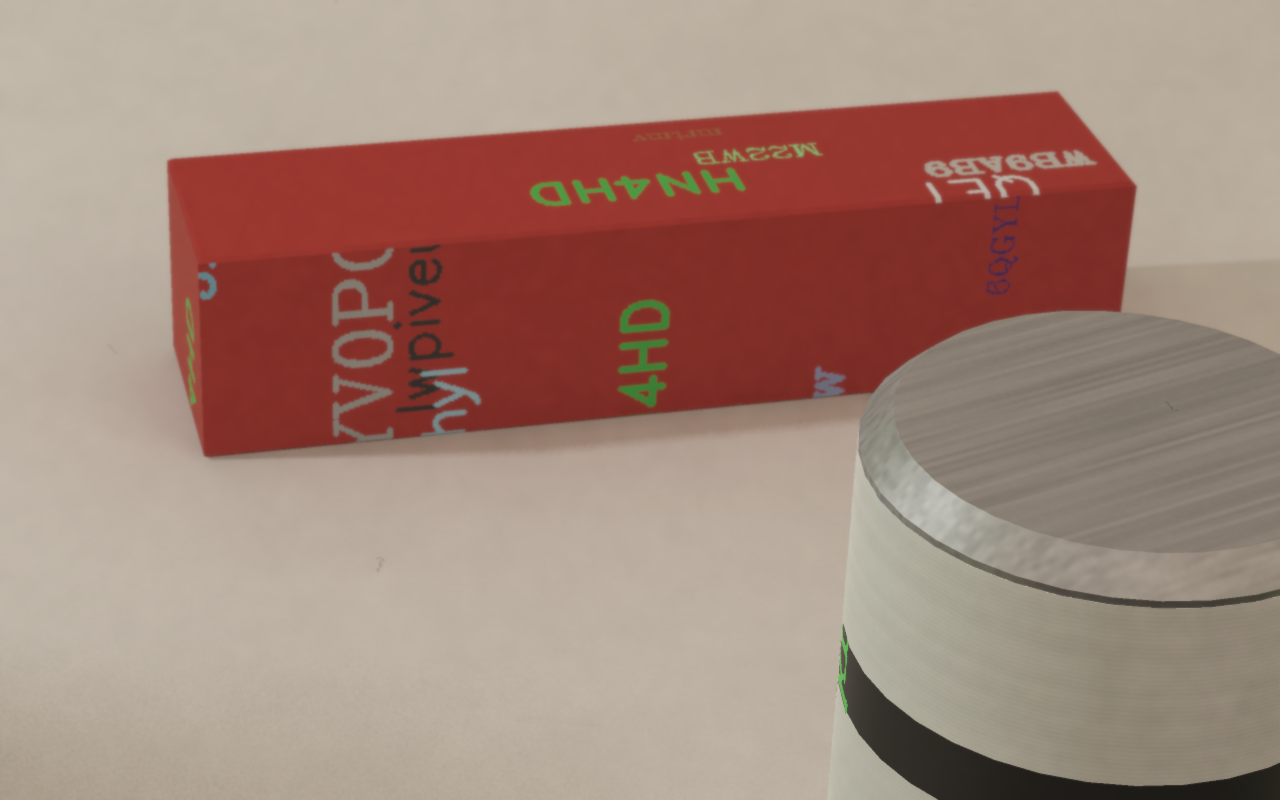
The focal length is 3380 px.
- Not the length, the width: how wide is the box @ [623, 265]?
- Around 59 mm
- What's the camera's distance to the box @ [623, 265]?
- Around 633 mm
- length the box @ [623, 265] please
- Around 186 mm
